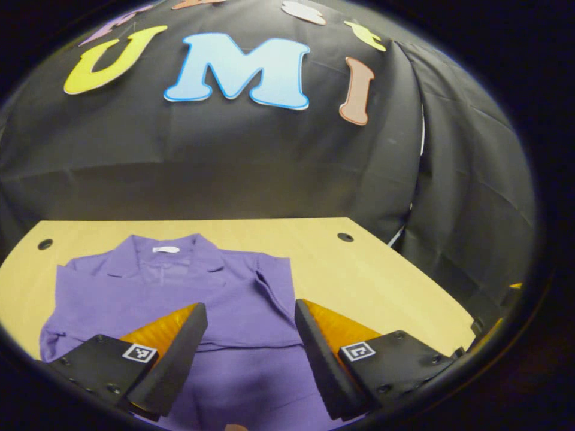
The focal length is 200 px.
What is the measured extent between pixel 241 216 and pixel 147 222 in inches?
11.19

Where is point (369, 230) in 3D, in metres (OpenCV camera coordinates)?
(0.356, 0.071, 0.773)

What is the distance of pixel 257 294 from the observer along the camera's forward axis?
0.27 m

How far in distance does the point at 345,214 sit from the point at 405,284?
1.325ft

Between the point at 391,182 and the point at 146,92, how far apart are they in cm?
91.0

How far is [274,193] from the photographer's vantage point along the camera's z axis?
0.58 m

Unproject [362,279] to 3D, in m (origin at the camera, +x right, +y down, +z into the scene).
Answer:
(0.175, 0.158, 0.387)

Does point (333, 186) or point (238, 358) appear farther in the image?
point (333, 186)

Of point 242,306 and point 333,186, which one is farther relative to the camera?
point 333,186

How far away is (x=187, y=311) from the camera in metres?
0.11

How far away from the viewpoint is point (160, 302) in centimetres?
20.4

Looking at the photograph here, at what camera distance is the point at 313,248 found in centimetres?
48.3

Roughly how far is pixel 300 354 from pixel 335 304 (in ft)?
0.45

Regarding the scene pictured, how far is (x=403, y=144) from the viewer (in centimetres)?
66.1

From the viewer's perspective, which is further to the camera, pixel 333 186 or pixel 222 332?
pixel 333 186

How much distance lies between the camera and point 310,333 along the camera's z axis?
0.10 meters

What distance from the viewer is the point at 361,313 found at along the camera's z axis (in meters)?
0.29
